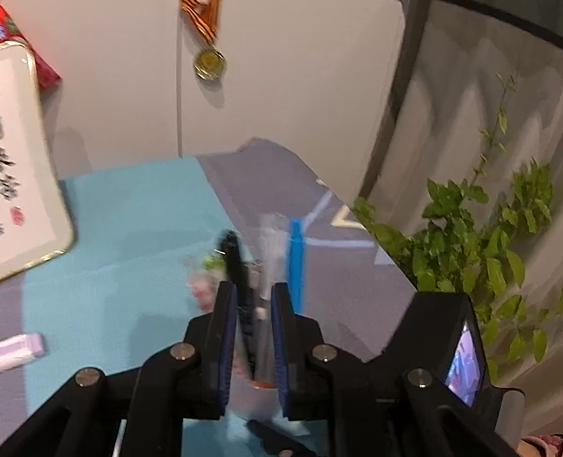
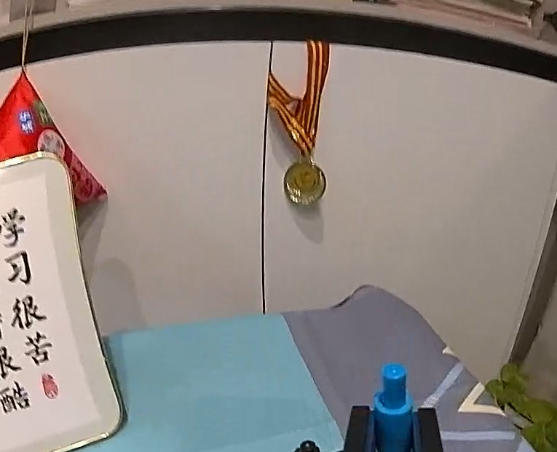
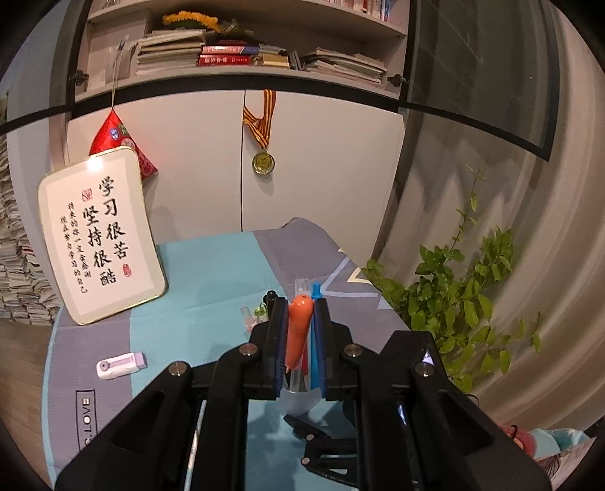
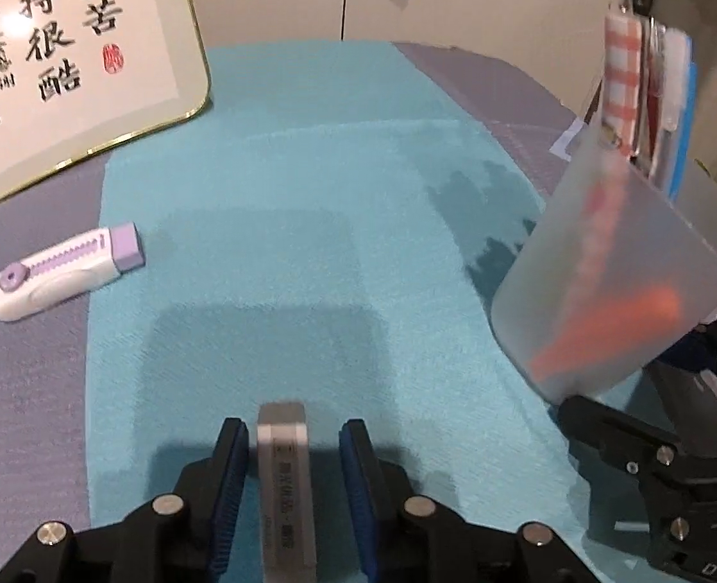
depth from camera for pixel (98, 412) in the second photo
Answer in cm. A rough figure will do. 34
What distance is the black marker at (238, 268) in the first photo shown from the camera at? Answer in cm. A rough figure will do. 16
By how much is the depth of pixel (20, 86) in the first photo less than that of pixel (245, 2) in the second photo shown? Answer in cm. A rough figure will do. 35
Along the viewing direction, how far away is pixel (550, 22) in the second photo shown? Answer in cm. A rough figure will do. 66
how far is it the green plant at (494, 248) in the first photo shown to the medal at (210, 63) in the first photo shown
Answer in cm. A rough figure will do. 66
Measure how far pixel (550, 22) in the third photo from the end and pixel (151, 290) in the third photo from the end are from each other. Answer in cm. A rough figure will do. 83
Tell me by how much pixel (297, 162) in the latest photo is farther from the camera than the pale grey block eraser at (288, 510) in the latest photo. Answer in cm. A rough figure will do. 11
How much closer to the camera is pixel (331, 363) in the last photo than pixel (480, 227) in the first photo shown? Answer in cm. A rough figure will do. 49
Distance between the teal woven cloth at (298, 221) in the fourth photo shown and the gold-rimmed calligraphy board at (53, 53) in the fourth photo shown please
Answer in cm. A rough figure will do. 19
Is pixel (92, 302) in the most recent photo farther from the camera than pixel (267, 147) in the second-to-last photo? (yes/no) no
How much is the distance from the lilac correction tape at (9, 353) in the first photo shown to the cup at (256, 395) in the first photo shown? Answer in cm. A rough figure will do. 21
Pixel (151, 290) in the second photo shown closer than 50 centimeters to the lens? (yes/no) no
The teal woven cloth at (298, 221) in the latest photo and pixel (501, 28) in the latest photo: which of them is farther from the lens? pixel (501, 28) in the latest photo
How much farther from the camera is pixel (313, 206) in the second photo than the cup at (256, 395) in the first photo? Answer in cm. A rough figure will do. 44
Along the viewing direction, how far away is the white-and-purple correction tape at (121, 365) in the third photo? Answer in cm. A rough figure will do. 19
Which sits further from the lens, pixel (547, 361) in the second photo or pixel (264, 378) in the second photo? pixel (547, 361) in the second photo
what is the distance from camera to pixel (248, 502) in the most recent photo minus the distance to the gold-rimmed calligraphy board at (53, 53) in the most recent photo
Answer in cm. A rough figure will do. -5
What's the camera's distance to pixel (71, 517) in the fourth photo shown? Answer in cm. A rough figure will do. 9
